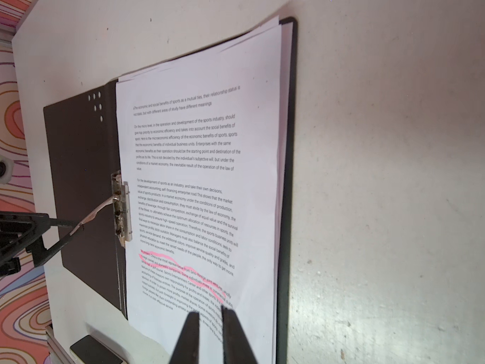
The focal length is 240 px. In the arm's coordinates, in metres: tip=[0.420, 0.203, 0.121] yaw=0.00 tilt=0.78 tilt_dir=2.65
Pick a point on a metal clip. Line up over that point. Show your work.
Metal clip: at (120, 187)
Spot straight below the gripper: (300, 246)
Error right in the image ~ -0.233 m
Error up in the image ~ 0.022 m
Image right, in the arm's axes = (cos(yaw), sin(yaw)) = (cos(0.00), sin(0.00)) = (1.000, 0.000)
Image up, in the arm's axes = (-sin(yaw), cos(yaw)) = (0.000, 1.000)
Move = error right * image right + error up * image up = -0.233 * (1.000, 0.000) + 0.022 * (0.000, 1.000) = (-0.233, 0.022) m
New position = tip + move = (0.420, 0.203) + (-0.233, 0.022) = (0.187, 0.225) m
Length of the move = sqrt((-0.233)**2 + 0.022**2) = 0.234 m
Lined up already (within 0.02 m)? 0.234 >= 0.02, so no
